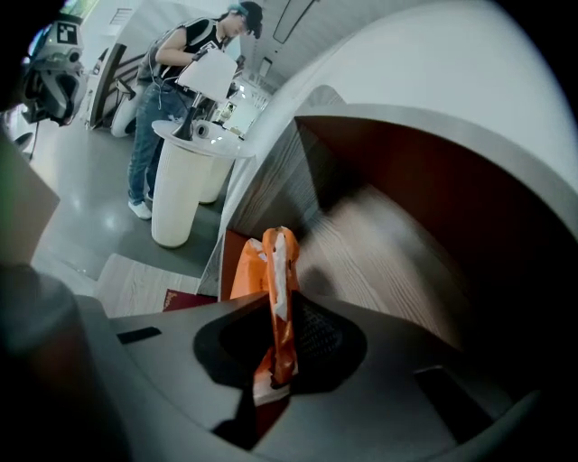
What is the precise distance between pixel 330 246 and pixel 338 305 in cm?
14.4

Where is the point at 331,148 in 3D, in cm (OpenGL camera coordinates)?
(6.4, 11.1, -17.3)

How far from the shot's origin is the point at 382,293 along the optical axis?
12.8 centimetres

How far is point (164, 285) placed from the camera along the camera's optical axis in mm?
333

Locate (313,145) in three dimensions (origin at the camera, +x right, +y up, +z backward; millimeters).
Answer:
(39, 117, -178)

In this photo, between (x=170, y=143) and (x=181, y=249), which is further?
(x=181, y=249)

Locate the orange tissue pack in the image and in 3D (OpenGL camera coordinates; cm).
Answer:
[276,263], at (-0.8, -2.9, -10.3)

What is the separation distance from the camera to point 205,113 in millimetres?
2231

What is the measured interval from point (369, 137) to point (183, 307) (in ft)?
1.68

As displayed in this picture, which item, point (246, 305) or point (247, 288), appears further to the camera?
point (247, 288)

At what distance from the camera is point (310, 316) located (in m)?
0.08

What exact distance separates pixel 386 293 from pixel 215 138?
0.95 m

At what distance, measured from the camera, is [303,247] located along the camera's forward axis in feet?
0.86

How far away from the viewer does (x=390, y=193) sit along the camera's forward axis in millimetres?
138

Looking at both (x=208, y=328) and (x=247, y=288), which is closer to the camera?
(x=208, y=328)

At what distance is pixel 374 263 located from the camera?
0.489 feet

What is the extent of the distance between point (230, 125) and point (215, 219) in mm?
4730

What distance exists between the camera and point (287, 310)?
92 millimetres
